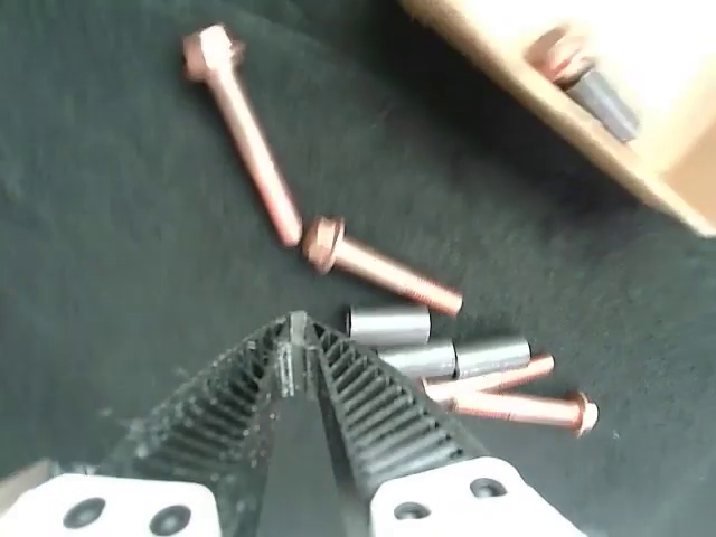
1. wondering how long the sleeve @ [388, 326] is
3.4 centimetres
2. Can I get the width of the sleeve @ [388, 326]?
1.6 centimetres
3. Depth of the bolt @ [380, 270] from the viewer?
19.0 centimetres
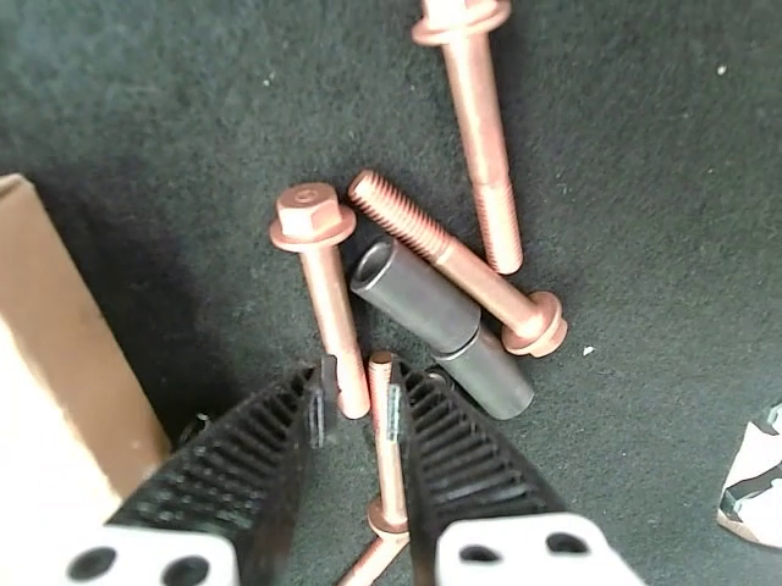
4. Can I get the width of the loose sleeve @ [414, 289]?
2.0 centimetres
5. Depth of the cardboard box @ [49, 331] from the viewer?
14.0 centimetres
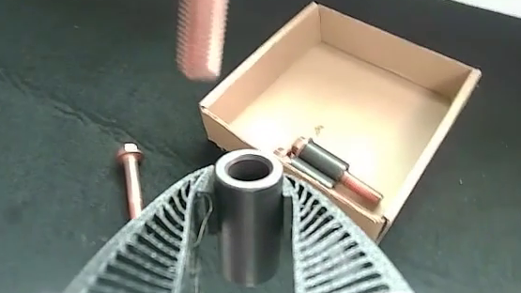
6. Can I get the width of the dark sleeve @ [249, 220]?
1.8 centimetres
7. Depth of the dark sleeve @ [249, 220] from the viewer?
11.8 centimetres
